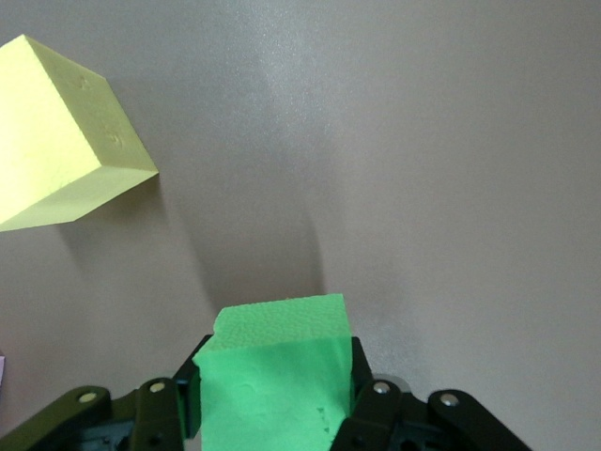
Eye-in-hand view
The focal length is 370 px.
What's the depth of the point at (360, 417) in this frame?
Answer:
9.1 centimeters.
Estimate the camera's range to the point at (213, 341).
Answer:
13.2 centimeters.
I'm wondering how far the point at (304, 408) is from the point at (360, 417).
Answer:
4.1 centimeters.
